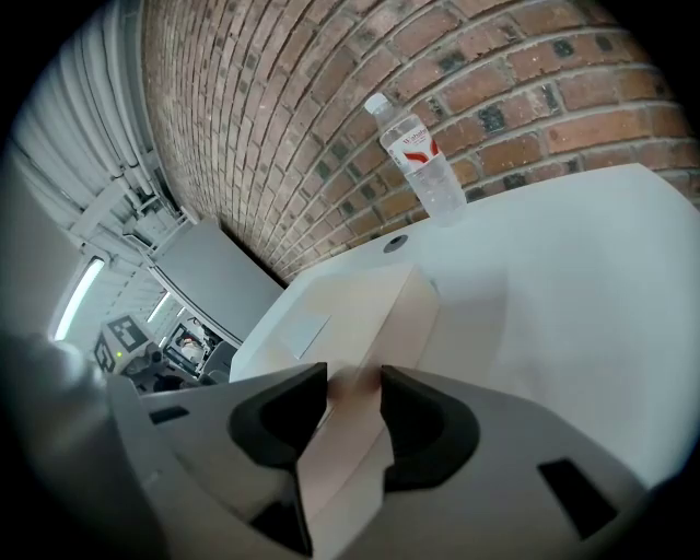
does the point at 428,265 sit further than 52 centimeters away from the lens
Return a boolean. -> false
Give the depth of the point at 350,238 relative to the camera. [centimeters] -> 53.1
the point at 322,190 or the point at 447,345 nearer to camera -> point at 447,345
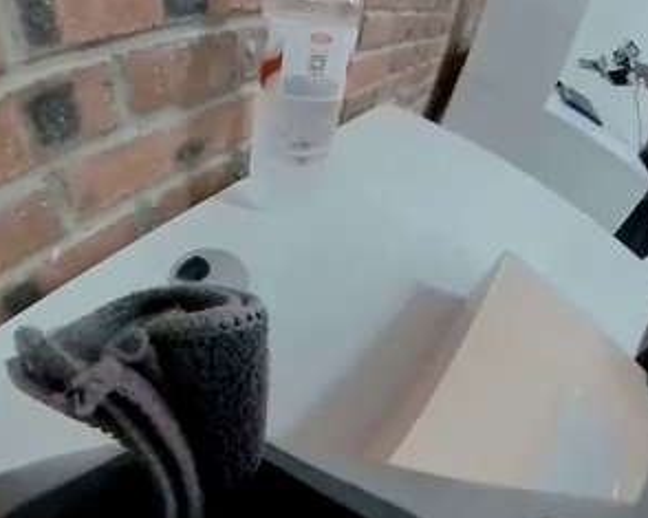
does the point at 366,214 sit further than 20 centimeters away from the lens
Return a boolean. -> true
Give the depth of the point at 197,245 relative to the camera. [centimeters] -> 24.8
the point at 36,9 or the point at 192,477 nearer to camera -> point at 192,477
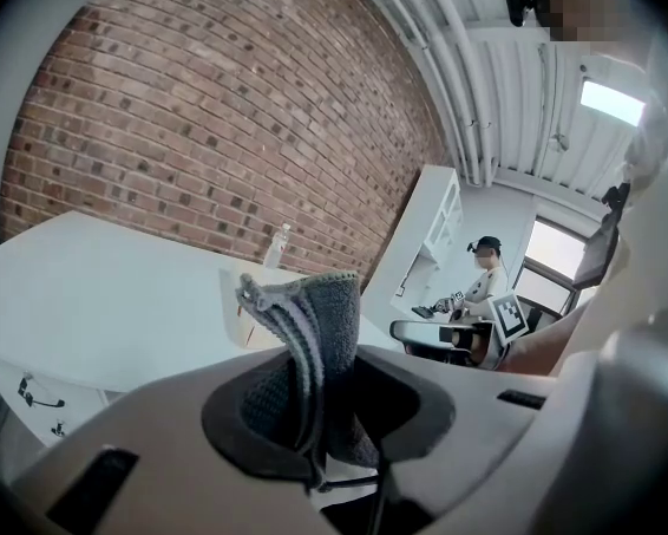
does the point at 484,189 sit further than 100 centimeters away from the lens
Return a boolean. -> true
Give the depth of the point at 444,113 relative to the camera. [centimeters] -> 128.0
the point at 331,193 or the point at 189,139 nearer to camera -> point at 189,139
